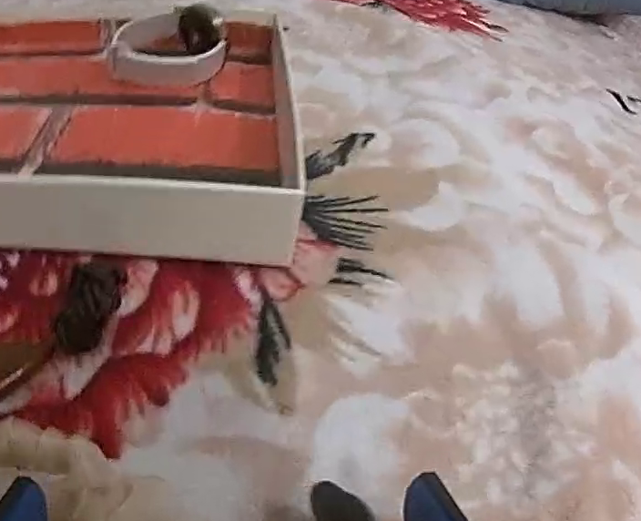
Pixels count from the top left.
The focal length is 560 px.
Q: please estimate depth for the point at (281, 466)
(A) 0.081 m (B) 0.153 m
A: B
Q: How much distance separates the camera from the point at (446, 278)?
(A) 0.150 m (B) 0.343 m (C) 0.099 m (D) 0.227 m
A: D
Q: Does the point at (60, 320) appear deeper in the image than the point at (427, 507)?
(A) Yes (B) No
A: A
